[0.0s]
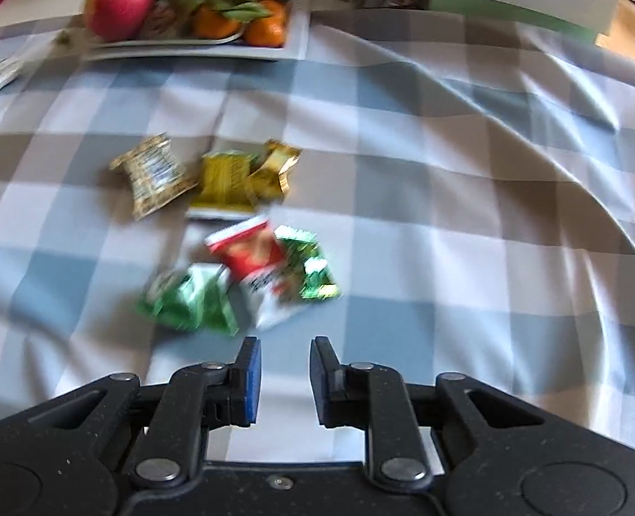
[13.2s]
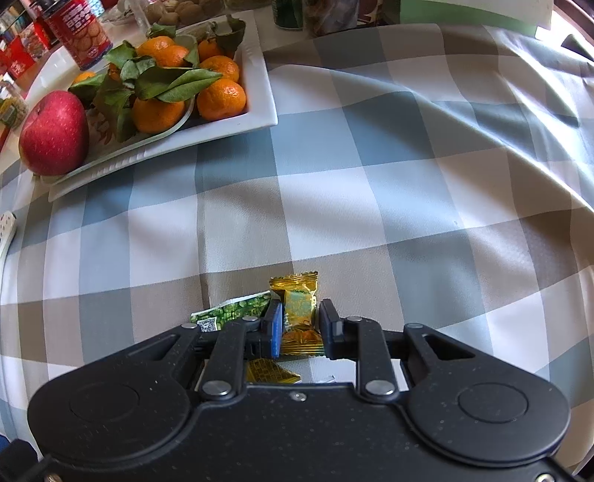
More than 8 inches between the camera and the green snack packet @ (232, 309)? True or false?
False.
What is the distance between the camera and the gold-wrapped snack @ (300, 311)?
About 5.6 inches.
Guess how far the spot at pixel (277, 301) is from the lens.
About 5.4 inches.
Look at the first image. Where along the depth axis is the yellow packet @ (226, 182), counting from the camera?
About 11.9 inches.
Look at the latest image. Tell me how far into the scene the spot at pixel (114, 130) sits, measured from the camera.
About 6.8 inches.
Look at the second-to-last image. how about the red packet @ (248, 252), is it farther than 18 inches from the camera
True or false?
False.
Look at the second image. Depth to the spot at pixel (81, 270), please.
About 7.5 inches.
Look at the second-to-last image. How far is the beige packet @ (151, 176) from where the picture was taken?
About 12.0 inches.
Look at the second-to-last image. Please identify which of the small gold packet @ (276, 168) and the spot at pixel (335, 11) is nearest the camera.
The small gold packet @ (276, 168).
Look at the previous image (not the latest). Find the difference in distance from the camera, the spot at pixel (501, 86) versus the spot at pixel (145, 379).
About 5.8 inches.
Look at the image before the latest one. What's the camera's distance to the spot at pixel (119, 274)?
About 11.3 inches.
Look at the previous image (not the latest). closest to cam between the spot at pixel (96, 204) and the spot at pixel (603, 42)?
The spot at pixel (96, 204).
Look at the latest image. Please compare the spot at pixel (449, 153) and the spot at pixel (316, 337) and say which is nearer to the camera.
The spot at pixel (316, 337).
